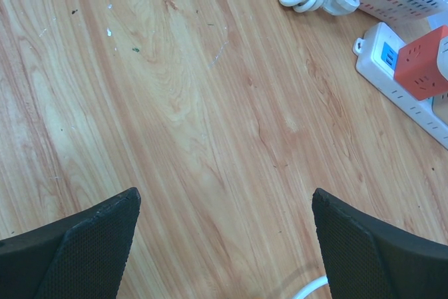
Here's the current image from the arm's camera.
How far left or right should I steer the arm to line up with the white power strip near (x=377, y=48) (centimeters)?
=> Around 19.3cm to the right.
If we only count the gripper's forward direction, how far is the white power strip near (x=377, y=48) from the fingertips (centimeters)?
=> Approximately 27.5cm.
